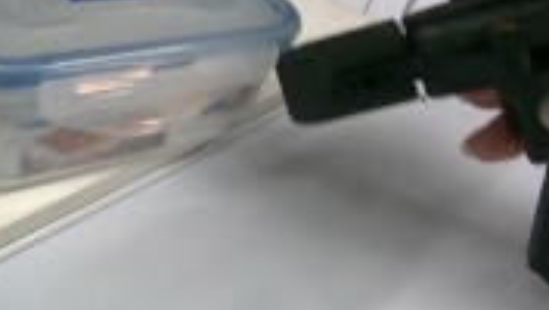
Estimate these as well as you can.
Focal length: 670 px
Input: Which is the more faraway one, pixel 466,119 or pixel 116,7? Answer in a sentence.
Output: The more distant is pixel 466,119.
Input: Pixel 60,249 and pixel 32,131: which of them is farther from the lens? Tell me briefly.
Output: Probably pixel 60,249.
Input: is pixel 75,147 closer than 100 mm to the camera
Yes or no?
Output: no
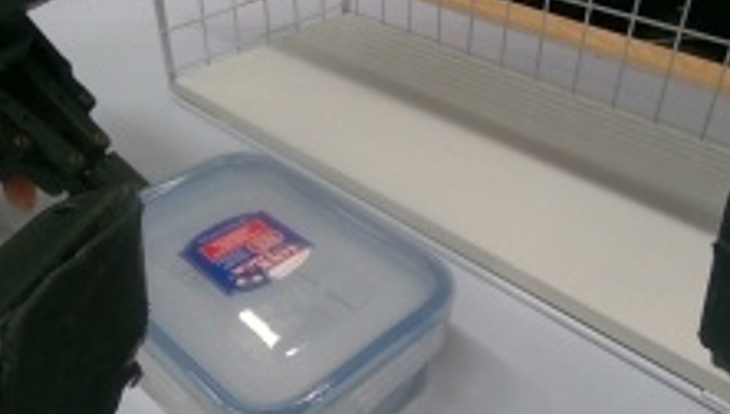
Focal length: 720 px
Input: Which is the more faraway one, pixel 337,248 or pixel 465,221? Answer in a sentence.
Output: The more distant is pixel 465,221.
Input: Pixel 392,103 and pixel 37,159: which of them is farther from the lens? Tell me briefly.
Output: Probably pixel 392,103.
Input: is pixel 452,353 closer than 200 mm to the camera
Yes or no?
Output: no
